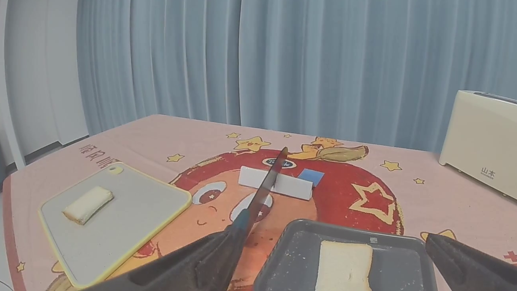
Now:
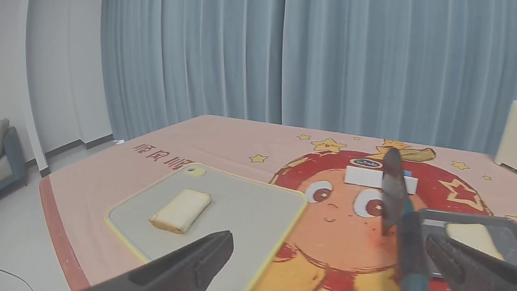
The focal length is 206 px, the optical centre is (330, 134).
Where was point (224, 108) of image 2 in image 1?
[187, 107]
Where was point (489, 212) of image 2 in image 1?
[398, 227]
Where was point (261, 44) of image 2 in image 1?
[220, 41]
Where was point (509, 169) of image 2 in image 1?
[454, 171]
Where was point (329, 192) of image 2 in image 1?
[218, 194]
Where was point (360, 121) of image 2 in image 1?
[318, 118]
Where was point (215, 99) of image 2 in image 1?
[179, 97]
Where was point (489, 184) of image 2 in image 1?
[417, 190]
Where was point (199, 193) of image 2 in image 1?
[104, 190]
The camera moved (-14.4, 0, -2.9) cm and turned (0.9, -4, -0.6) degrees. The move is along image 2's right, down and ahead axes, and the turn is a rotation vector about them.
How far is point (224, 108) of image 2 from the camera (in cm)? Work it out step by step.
Match in image 1: (187, 107)
Lens distortion: too large to triangulate
Depth by eye ~ 130.2 cm
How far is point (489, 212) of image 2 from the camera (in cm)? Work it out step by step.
Match in image 1: (398, 227)
Lens distortion: too large to triangulate
Depth by eye ~ 25.8 cm
